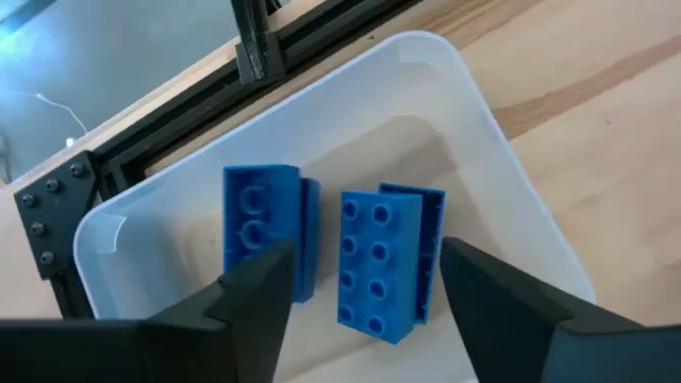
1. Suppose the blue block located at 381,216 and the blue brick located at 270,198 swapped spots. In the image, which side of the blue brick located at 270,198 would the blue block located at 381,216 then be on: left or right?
Left
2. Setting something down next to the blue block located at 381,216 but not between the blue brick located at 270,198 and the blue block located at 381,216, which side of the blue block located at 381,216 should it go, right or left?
Right
